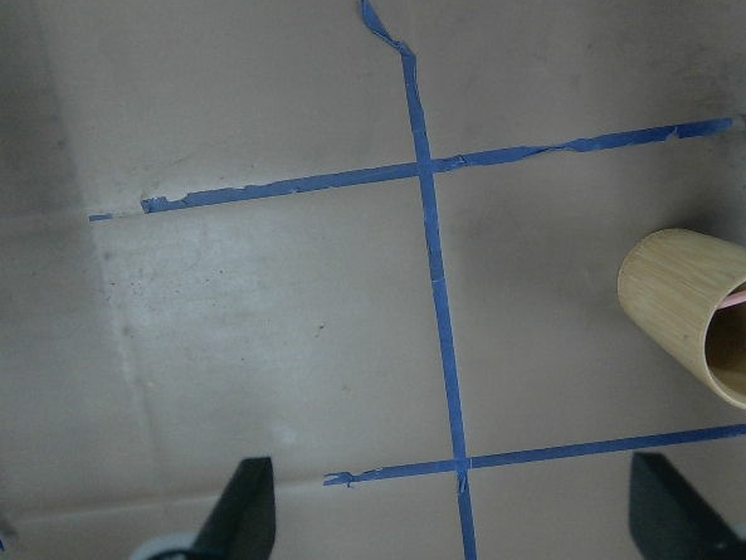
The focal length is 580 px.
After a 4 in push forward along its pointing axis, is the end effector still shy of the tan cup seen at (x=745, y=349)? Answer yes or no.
yes

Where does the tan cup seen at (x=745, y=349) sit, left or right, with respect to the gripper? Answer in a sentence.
Relative to the end effector, the tan cup seen at (x=745, y=349) falls on the right.

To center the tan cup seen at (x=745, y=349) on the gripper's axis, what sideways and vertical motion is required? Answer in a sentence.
To center the tan cup seen at (x=745, y=349) on the tool axis, the gripper moves 8.2 in right and 0.8 in down.

